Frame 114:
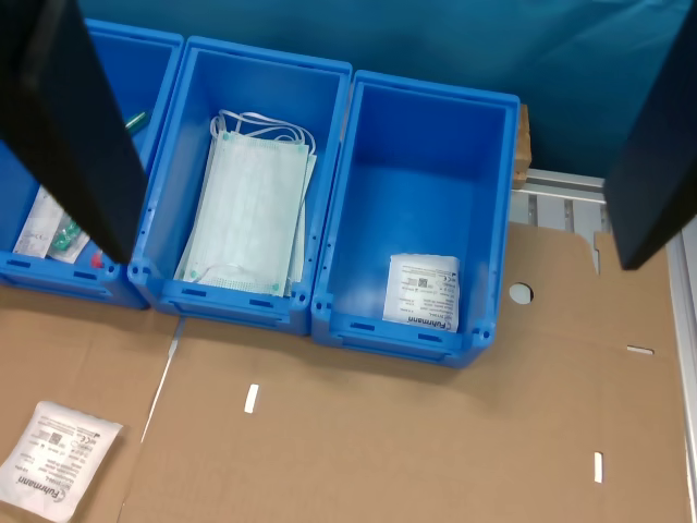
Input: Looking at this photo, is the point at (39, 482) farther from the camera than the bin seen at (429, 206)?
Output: nope
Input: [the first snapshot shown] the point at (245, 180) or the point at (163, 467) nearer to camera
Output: The point at (163, 467) is closer to the camera.
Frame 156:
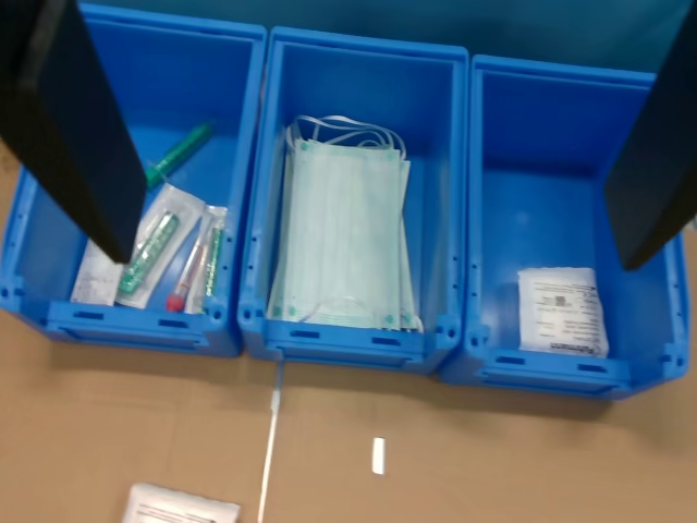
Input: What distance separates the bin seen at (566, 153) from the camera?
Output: The bin seen at (566, 153) sits about 0.604 m away.
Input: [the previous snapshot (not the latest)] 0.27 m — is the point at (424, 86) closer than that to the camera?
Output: nope
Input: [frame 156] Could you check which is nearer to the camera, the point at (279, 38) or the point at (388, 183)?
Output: The closer one is the point at (279, 38).
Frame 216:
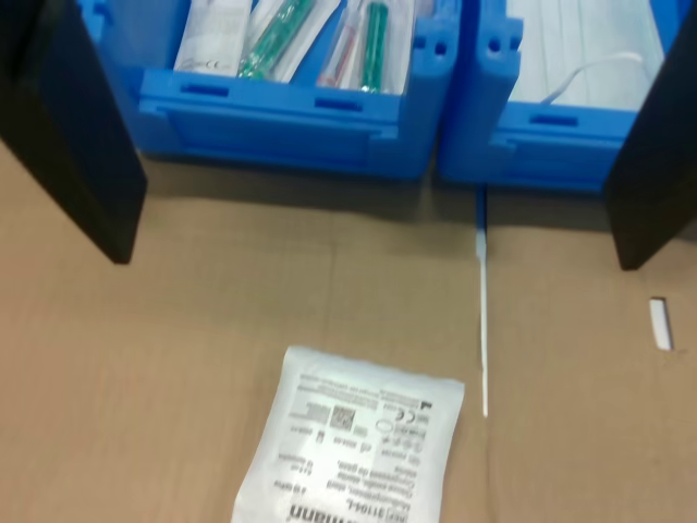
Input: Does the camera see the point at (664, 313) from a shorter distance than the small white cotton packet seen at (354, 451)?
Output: nope
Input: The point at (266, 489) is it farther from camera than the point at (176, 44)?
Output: nope
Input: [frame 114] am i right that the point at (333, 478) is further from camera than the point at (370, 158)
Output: nope
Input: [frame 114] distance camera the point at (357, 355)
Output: Looks like 0.635 m.
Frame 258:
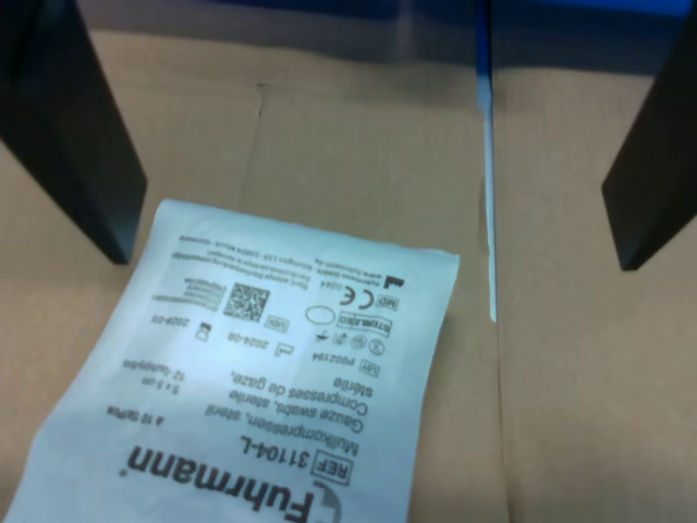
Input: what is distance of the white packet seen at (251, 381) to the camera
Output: 0.136 m from the camera.
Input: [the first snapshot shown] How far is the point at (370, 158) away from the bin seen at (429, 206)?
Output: I get 0.082 m.
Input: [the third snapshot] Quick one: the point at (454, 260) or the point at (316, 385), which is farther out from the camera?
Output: The point at (454, 260) lies farther out.
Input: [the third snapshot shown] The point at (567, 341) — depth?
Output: Looks like 0.308 m.
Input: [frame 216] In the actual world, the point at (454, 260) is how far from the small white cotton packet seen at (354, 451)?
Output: 0.116 m
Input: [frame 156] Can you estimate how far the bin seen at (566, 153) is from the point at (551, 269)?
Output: Approximately 0.119 m.
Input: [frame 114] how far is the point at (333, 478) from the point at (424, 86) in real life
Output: Approximately 0.354 m.
